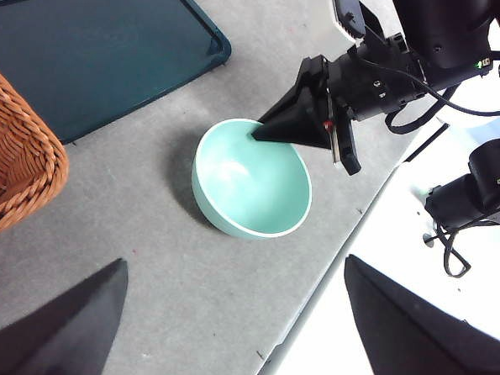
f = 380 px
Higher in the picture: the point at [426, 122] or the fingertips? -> the point at [426, 122]
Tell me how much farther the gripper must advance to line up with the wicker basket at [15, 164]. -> ~6.3 inches
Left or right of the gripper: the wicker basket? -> left
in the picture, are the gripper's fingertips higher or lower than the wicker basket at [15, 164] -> lower
